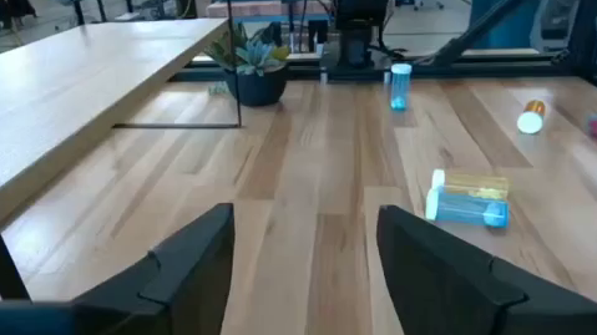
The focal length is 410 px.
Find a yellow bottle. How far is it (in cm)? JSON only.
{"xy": [489, 187], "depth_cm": 37.2}
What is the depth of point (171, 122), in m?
0.59
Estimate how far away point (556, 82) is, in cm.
63.4
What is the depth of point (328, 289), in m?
0.29
